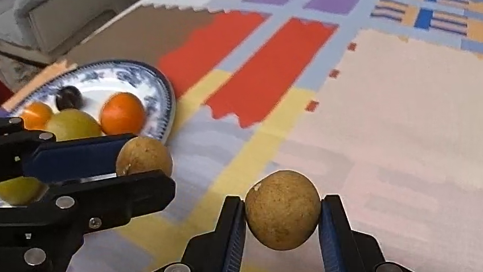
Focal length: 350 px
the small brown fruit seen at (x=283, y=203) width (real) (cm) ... 2.5
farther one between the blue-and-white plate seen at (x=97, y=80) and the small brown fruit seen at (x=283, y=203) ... blue-and-white plate
